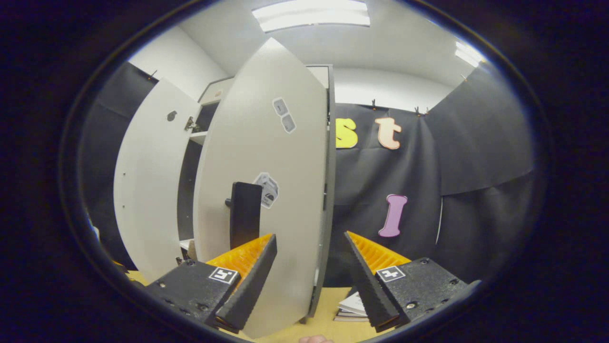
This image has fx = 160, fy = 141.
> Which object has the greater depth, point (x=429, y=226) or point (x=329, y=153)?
point (x=429, y=226)
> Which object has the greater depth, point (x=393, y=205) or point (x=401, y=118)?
point (x=401, y=118)
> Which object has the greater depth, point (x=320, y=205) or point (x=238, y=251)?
point (x=320, y=205)
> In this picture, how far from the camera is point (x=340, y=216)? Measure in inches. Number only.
31.1
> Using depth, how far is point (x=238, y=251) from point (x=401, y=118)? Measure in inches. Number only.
48.2
